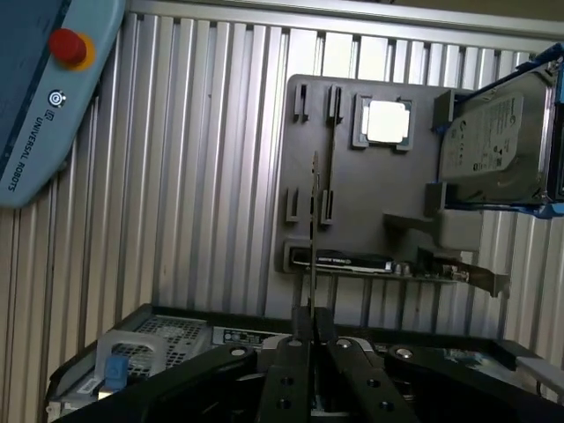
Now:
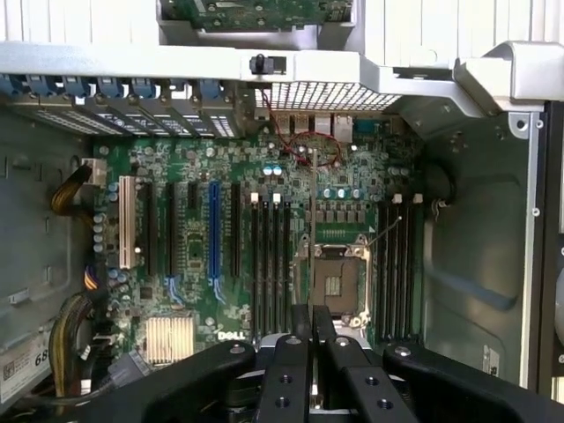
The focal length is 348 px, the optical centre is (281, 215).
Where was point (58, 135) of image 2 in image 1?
hidden
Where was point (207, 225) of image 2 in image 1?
out of view
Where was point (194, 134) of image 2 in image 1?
hidden
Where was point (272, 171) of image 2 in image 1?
hidden
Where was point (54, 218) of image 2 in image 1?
out of view
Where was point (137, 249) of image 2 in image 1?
out of view
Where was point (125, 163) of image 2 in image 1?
hidden
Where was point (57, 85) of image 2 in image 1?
hidden
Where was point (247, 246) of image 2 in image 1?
out of view
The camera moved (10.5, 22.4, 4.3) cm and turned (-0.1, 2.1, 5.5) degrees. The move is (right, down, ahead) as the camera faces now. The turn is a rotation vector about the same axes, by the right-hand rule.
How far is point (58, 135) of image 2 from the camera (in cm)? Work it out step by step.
In image 1: hidden, so can't triangulate
Estimated depth ≈ 28.6 cm
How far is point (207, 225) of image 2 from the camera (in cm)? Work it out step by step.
In image 1: out of view, so can't triangulate
Estimated depth ≈ 33.6 cm
